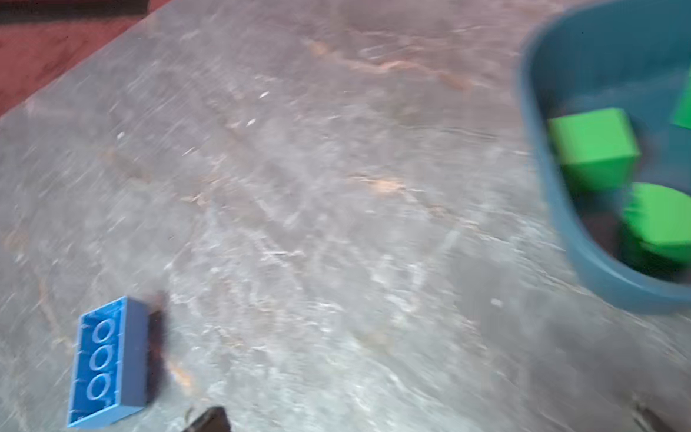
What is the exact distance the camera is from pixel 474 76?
0.29 metres

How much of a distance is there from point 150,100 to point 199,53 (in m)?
0.06

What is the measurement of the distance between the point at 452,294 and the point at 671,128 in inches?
6.61

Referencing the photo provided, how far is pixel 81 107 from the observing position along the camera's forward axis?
0.46 m

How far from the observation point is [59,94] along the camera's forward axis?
0.48m

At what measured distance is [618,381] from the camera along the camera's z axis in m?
0.17

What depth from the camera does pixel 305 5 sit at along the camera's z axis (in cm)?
41.4

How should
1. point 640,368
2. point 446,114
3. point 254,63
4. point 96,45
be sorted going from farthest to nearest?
point 96,45
point 254,63
point 446,114
point 640,368

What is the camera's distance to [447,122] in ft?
0.93

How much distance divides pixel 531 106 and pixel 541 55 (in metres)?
0.05

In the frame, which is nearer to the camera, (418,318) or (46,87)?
(418,318)

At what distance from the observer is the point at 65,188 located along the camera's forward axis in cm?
40.2

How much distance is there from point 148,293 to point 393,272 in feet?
0.59

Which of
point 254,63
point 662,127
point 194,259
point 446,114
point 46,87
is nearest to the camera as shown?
point 662,127

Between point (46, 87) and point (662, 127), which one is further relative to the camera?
point (46, 87)

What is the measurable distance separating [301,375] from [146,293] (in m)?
0.14

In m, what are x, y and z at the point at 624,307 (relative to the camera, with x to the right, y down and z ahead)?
(0.137, 0.042, 0.175)

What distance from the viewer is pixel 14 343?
1.098ft

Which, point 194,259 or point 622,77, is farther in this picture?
point 194,259

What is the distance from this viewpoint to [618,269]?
0.14m

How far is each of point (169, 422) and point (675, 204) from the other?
300mm

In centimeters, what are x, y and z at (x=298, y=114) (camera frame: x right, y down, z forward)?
(-3.6, -8.0, 34.3)

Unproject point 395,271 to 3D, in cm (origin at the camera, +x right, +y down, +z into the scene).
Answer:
(3.3, 3.2, 24.6)
